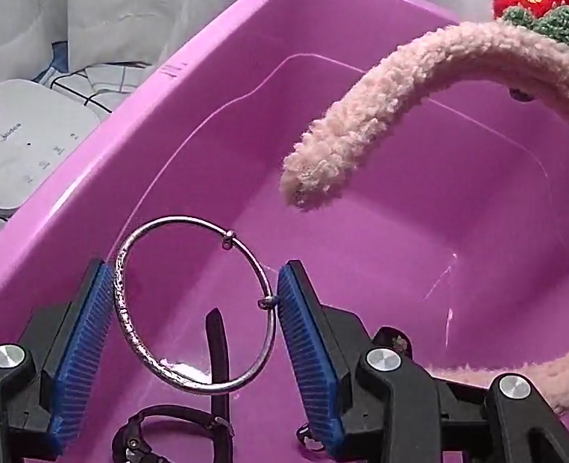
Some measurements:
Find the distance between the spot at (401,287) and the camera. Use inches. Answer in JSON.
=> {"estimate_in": 14.4}
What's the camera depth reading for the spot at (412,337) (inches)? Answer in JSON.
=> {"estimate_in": 13.4}
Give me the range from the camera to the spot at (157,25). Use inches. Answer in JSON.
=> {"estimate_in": 16.6}
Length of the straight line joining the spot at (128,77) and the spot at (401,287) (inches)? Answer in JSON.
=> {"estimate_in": 13.3}
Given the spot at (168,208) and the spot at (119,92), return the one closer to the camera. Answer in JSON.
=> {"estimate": "spot at (168,208)"}
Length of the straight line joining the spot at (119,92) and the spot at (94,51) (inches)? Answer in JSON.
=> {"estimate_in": 2.1}
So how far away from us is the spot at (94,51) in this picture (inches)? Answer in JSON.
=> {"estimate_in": 16.3}
